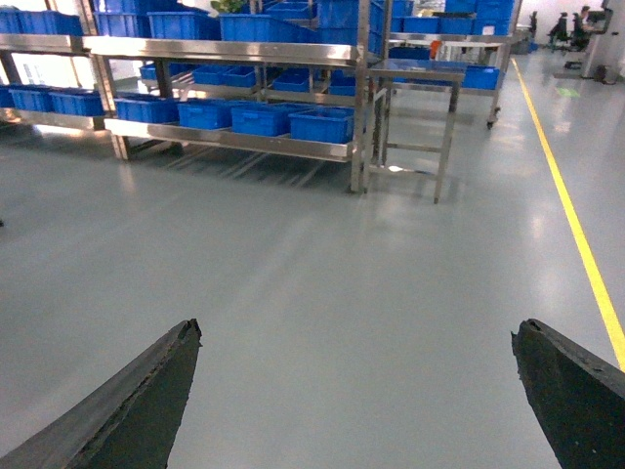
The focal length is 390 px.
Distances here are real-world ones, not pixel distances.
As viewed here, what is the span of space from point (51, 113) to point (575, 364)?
12.317 ft

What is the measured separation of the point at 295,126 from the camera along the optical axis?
242.0 centimetres

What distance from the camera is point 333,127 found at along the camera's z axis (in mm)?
2341

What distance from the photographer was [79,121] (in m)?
2.92

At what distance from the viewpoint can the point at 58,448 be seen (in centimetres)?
6.0

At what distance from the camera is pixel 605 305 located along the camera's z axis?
1653 mm

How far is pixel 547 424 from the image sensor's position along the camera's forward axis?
8.9 centimetres

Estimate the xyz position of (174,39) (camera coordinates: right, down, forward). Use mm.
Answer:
(-888, -1245, 2384)

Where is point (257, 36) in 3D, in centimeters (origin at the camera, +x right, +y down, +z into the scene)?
(-35.9, -119.2, 225.3)

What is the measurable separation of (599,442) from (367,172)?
8.343ft

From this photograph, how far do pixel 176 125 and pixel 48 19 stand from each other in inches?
41.61

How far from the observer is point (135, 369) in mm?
78

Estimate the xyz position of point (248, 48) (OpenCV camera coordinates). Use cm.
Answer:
(-40.6, -111.3, 223.1)

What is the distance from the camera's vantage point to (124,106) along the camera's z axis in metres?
2.76

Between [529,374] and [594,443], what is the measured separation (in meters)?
0.02

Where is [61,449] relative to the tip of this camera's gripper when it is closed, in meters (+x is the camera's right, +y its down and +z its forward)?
(-0.049, 0.009, -0.041)

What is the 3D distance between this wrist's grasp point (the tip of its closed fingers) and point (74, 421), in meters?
0.06

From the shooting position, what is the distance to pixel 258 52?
222.2cm

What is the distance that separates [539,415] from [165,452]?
0.09m

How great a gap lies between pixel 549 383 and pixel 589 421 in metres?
0.01
